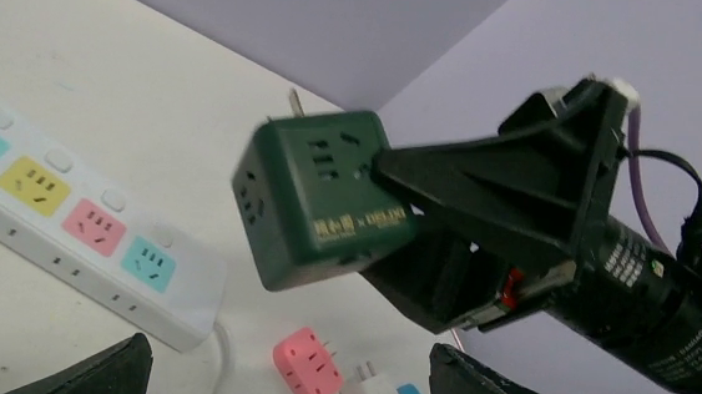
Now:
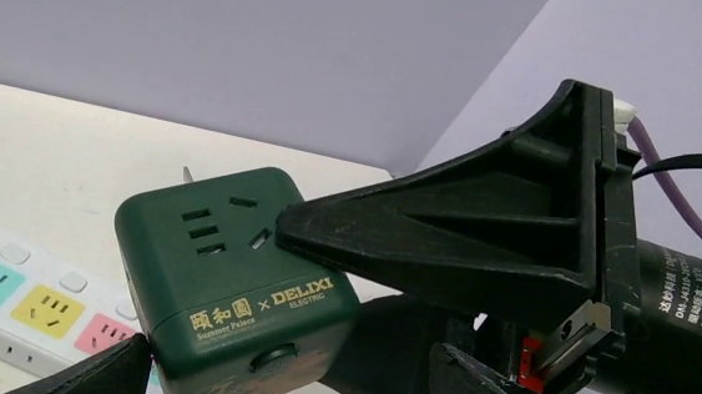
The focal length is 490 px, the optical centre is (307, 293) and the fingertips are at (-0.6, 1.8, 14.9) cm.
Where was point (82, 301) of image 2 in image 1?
[69, 182]
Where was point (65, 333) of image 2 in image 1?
[52, 212]
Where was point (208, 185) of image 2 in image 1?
[326, 120]
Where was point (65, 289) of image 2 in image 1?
[51, 167]
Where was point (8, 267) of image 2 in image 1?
out of view
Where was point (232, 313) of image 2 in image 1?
[341, 225]
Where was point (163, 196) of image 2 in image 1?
[294, 125]
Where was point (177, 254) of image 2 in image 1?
[306, 174]
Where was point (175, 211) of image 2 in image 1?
[303, 138]
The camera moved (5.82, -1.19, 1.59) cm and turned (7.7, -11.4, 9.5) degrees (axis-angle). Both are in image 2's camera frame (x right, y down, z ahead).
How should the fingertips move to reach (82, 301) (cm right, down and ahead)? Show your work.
In image 1: (69, 182)
Lens distortion: small
Corrected for the turn = (69, 182) rotated by (-7.7, 11.4, -9.5) degrees = (174, 284)
Shift in x = 174 - 82 = 92 px
Pixels from centre = 174 - 307 = -133 px
Depth = (focal length * move right - pixels from centre * move ahead) / shift = (490 * 5.82 - (-133) * 1.59) / 92 = (2851.8 - (-211.47)) / 92 = 3063.27 / 92 = 33.3 cm
Right of the camera = (x - centre x) * depth / focal length = (82 - 307) * 33.3 / 490 = -15.3 cm
Down from the camera = (y - centre y) * depth / focal length = (301 - 293) * 33.3 / 490 = 0.5 cm
Offset = (right, down, depth) - fingertips = (-15.3, 0.5, 33.3) - (-0.6, 1.8, 14.9) = (-14.7, -1.3, 18.4) cm
Between the fingers? no
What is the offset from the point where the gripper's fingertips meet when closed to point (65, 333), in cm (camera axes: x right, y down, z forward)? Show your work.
In image 1: (52, 212)
Lens distortion: small
Corrected for the turn = (52, 212) rotated by (-7.7, 11.4, -9.5) degrees = (163, 314)
Shift in x = 163 - 65 = 98 px
Pixels from centre = 163 - 307 = -144 px
Depth = (focal length * move right - pixels from centre * move ahead) / shift = (490 * 5.82 - (-144) * 1.59) / 98 = (2851.8 - (-228.96)) / 98 = 3080.76 / 98 = 31.4 cm
Right of the camera ~ -15.7 cm
Down from the camera ~ 2.6 cm
Offset = (right, down, depth) - fingertips = (-15.7, 2.6, 31.4) - (-0.6, 1.8, 14.9) = (-15.1, 0.8, 16.5) cm
Between the fingers? no
